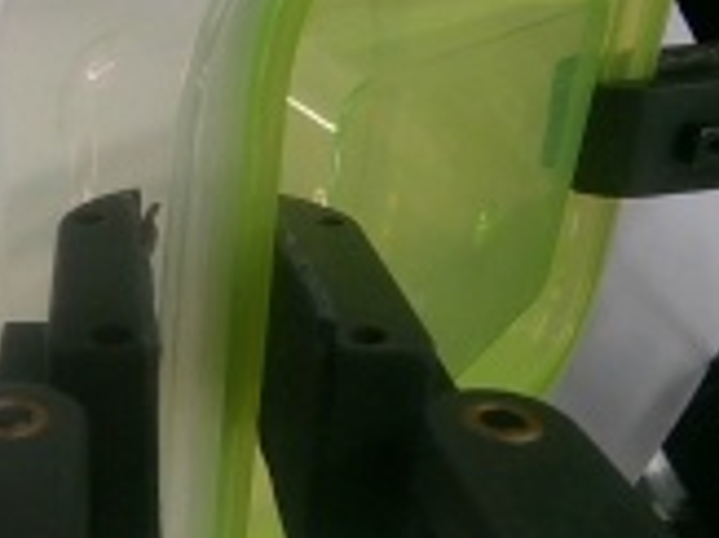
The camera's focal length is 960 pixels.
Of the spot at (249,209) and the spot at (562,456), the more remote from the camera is the spot at (249,209).
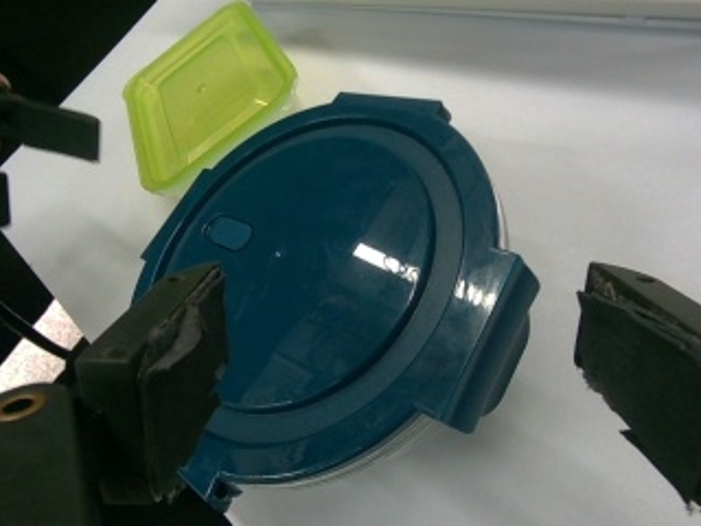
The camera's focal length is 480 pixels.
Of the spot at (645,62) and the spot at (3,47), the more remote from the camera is the spot at (3,47).
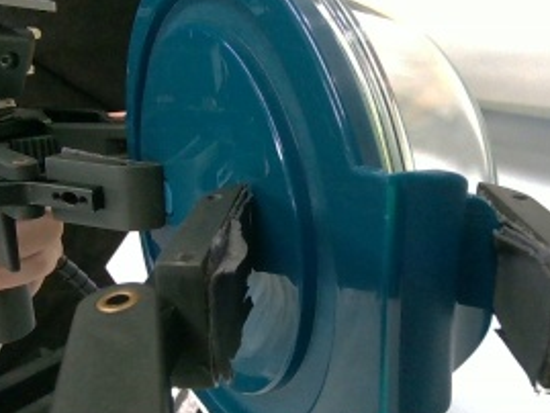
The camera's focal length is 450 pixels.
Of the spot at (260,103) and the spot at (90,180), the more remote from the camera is the spot at (90,180).
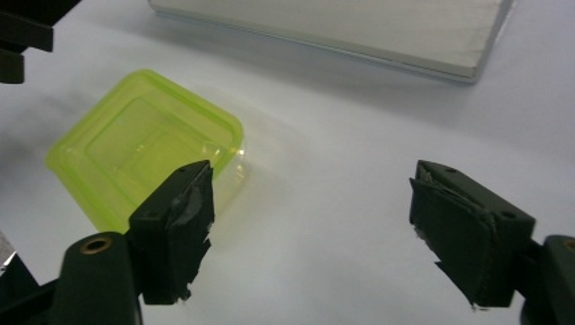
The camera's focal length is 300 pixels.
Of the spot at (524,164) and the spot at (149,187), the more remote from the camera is the spot at (149,187).
